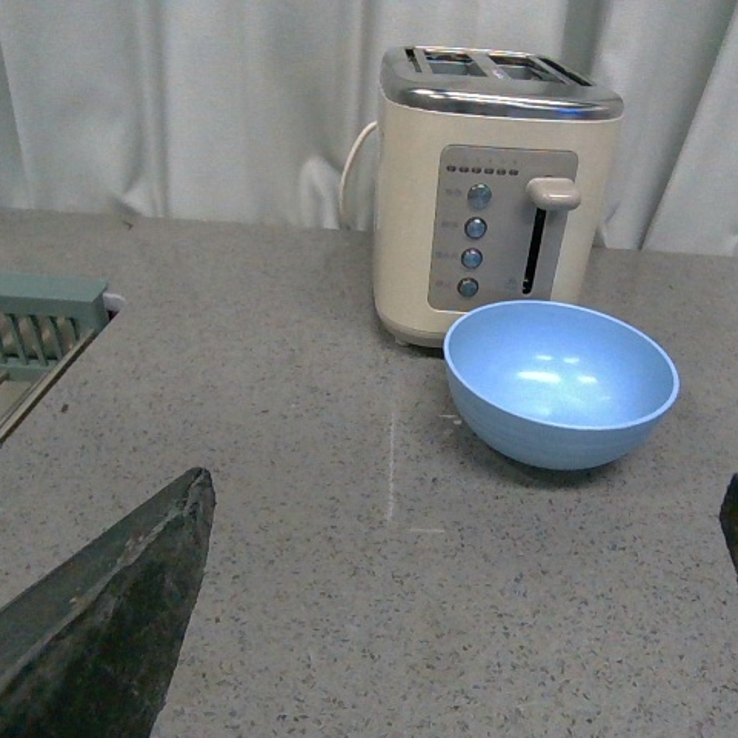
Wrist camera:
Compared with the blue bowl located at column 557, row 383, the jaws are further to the left in the image.
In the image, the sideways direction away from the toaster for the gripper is left.
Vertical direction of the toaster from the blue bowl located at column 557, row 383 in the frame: up
